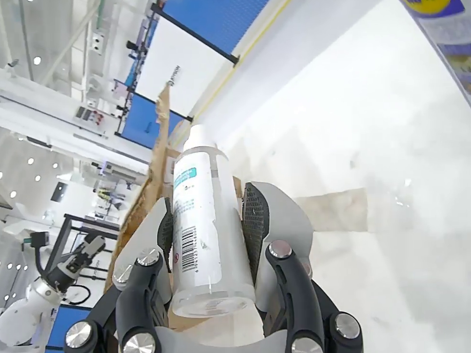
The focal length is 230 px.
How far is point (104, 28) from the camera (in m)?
4.292
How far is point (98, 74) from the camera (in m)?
4.932
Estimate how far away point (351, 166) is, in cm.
25.8
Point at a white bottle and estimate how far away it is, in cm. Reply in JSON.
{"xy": [213, 283], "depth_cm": 9.2}
